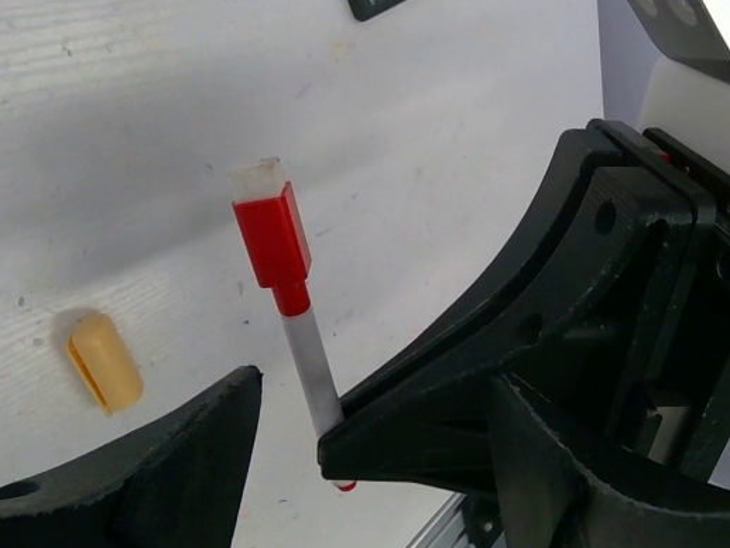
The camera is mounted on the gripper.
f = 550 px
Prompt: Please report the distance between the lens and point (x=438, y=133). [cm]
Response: Approximately 39.5 centimetres.

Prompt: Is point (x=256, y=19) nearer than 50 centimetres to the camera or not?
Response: yes

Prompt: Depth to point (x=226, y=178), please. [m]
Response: Looks like 0.288 metres.

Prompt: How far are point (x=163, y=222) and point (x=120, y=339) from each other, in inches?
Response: Close to 2.3 inches.

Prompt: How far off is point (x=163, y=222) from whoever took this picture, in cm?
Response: About 27.0 centimetres from the camera.

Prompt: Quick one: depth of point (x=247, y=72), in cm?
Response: It's about 28.8 centimetres away.

